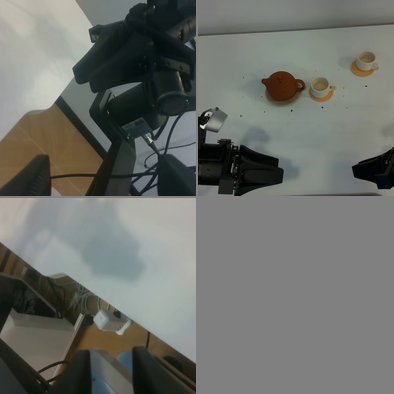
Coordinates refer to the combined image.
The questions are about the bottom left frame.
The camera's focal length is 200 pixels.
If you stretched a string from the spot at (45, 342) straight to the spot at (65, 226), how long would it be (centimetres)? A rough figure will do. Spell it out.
Fifty-three centimetres.
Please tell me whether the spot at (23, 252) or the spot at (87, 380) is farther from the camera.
The spot at (23, 252).
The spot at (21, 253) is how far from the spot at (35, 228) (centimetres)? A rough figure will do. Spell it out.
Six centimetres.
